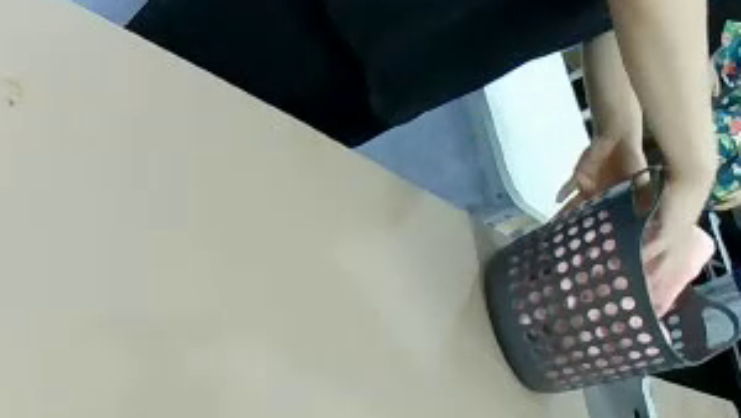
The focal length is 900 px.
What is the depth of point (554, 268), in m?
0.998
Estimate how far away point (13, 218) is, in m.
0.502
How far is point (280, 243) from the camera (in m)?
0.729
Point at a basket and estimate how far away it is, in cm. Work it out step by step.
Pixel: (574, 317)
Opposite edges: (560, 219), (641, 375)
Size in the image = sqrt((641 - 560)**2 + (375 - 219)**2) = 176 px
True size ~ 20.4 cm
Depth = focal length * true size / size in the image = 900 * 20.4 / 176 = 104.3 cm
